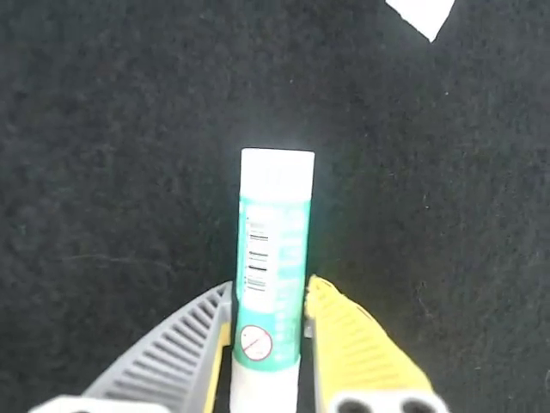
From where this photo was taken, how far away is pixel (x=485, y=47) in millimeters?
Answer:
150mm
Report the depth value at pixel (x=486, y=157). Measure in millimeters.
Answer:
160mm
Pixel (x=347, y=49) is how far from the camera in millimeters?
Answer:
139mm
